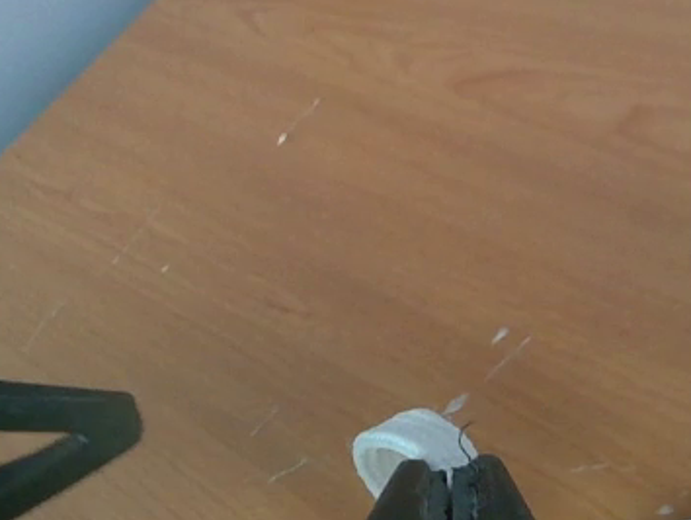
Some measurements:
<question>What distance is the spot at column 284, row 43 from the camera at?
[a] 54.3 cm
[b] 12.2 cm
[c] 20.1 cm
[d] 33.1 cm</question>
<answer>[a] 54.3 cm</answer>
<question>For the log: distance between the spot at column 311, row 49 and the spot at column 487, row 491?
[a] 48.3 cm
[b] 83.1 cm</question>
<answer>[a] 48.3 cm</answer>
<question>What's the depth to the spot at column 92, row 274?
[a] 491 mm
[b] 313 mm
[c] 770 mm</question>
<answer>[a] 491 mm</answer>
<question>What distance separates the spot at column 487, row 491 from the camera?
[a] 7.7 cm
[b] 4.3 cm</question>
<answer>[a] 7.7 cm</answer>
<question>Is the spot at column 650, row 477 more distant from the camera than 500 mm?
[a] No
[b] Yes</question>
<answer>[a] No</answer>
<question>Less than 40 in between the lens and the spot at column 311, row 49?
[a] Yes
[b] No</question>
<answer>[a] Yes</answer>
